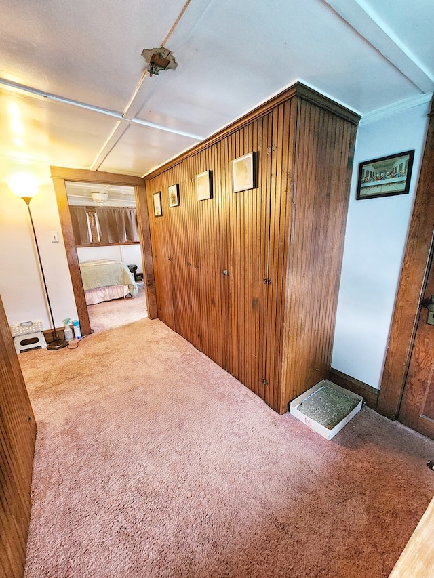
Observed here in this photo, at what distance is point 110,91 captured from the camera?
131 centimetres

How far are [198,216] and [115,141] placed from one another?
96 cm

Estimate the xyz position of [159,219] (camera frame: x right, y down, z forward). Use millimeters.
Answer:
(-796, -961, 3150)

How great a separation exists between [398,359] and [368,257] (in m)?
0.78

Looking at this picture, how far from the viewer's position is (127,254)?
6.63 metres

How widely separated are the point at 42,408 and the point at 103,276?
3141 mm

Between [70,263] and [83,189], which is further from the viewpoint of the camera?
[83,189]

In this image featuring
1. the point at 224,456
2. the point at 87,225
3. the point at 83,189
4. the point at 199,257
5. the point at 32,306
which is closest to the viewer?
the point at 224,456

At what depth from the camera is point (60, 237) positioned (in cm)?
298

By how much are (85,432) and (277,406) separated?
4.88 ft

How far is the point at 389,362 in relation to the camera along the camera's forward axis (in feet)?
5.64

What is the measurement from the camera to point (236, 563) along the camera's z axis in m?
1.01

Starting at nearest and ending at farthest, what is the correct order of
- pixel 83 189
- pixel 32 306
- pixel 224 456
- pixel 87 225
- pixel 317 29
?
1. pixel 317 29
2. pixel 224 456
3. pixel 32 306
4. pixel 83 189
5. pixel 87 225

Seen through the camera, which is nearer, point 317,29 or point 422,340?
point 317,29

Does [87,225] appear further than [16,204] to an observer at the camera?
Yes

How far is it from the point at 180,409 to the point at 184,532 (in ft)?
2.69

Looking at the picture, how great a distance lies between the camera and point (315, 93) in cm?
135

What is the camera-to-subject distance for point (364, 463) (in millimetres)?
1428

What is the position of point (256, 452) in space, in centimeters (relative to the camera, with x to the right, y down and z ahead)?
(27, 109, 152)

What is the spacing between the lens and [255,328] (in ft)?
6.16

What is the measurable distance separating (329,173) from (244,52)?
3.01 feet

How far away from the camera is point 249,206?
1722mm

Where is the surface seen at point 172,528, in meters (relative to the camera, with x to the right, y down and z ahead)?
(-0.22, 1.20, 1.14)
